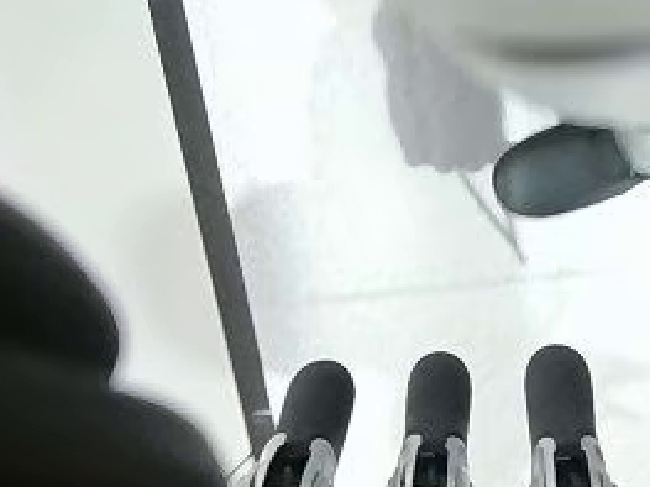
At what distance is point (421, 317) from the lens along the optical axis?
1.945 ft

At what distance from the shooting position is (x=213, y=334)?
0.53m

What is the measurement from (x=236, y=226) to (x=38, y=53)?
241mm

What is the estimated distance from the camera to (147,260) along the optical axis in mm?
467

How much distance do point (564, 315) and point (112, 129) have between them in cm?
33.9

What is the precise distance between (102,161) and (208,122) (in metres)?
0.14

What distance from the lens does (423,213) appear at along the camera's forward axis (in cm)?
58.6

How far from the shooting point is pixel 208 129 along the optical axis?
1.881 feet

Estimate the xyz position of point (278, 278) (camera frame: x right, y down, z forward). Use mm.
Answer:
(-38, 30, 626)

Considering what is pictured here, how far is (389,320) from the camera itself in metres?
0.60

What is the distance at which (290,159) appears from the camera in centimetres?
61.3

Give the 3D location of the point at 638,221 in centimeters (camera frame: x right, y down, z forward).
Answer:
(23.3, -1.8, 53.5)

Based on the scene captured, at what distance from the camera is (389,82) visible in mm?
585

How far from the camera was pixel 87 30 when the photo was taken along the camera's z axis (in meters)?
0.46

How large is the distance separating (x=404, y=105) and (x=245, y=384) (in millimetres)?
243

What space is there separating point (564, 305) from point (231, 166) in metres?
0.29

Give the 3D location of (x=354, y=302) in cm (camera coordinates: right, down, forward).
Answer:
(2.4, 4.9, 60.8)
